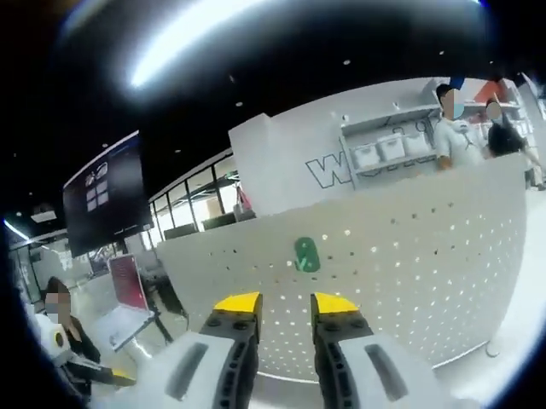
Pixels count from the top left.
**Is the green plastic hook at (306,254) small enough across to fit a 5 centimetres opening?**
yes

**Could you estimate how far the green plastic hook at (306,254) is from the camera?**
20.7 centimetres

